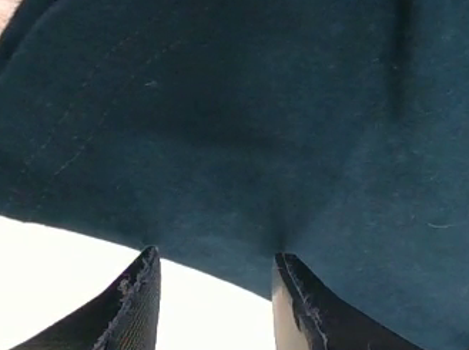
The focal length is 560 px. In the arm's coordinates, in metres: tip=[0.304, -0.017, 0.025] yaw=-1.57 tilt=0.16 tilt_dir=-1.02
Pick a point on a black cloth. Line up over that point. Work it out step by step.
Black cloth: at (394, 67)
Going straight down, the gripper lands at: (215, 236)
Error right in the image: about 0.042 m
Error up in the image: about 0.049 m
Image right, in the arm's axes = (cos(yaw), sin(yaw)) = (cos(-1.57), sin(-1.57)) = (0.001, -1.000)
Image up, in the arm's axes = (-sin(yaw), cos(yaw)) = (1.000, 0.001)
Move = error right * image right + error up * image up = 0.042 * (0.001, -1.000) + 0.049 * (1.000, 0.001) = (0.049, -0.042) m
Goal = tip + move = (0.304, -0.017) + (0.049, -0.042) = (0.353, -0.059) m
Distance to move = sqrt(0.049^2 + (-0.042)^2) = 0.065 m
Lined up before moving (within 0.02 m)? 0.065 >= 0.02, so no
